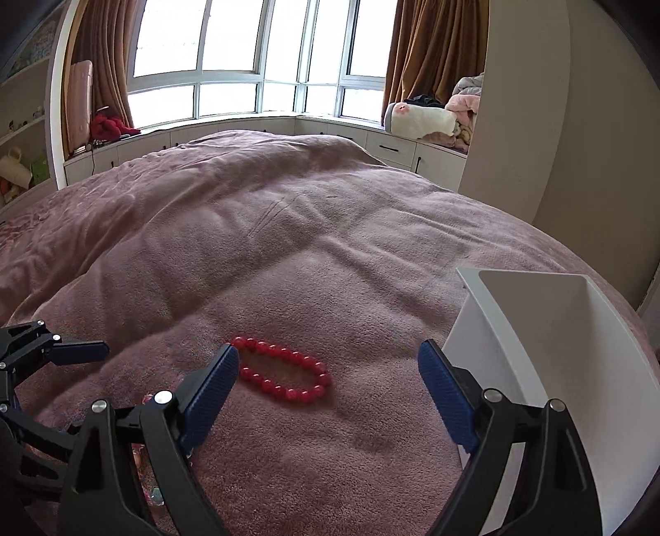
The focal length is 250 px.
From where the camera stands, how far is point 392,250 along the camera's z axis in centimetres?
31.4

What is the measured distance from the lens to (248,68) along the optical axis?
5.667 feet

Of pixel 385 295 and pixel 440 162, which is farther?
pixel 440 162

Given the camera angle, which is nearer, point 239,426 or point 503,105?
point 239,426

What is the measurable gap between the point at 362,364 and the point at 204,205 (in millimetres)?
301

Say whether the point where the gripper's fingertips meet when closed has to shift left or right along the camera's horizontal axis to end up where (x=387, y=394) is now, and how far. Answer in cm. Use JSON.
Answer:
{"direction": "right", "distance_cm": 4.1}

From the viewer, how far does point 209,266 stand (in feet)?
0.79

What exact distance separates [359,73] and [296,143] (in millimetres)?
2040

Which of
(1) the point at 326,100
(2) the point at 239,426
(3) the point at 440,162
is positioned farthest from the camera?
(1) the point at 326,100

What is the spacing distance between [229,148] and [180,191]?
0.44 metres

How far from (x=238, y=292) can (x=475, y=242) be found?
1.153ft

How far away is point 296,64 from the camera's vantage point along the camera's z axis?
2048mm

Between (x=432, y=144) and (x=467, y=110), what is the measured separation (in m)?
0.32

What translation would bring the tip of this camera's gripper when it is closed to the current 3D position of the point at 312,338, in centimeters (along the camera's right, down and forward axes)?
(-1.5, 1.5, 7.0)

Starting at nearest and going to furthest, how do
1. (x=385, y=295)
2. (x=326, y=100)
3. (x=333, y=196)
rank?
1. (x=385, y=295)
2. (x=333, y=196)
3. (x=326, y=100)

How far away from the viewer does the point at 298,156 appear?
498 mm

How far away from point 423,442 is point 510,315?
11.9 centimetres

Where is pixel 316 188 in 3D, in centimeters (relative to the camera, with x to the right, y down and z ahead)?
(-2.3, -14.3, 40.5)

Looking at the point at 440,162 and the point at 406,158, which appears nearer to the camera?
the point at 440,162

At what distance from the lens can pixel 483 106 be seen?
72.6 cm

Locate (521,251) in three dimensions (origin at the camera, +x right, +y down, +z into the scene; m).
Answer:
(0.327, -0.040, 0.343)

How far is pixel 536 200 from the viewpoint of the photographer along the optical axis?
2.468ft

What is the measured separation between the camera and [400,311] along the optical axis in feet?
0.78

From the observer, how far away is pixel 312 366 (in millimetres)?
177

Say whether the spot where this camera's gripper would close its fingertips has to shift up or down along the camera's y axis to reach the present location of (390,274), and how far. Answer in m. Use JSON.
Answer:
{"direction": "up", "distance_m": 0.037}

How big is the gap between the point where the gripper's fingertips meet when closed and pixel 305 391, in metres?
0.06

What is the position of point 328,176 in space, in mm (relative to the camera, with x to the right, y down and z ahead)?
(-3, -192, 471)
